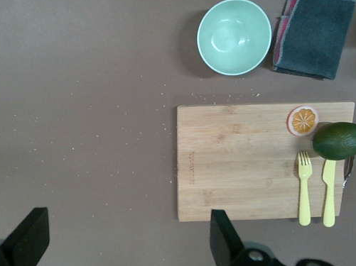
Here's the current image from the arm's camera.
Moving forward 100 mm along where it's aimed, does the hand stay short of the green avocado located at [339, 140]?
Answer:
yep
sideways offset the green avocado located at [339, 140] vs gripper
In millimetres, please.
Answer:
From here, 332 mm to the right.
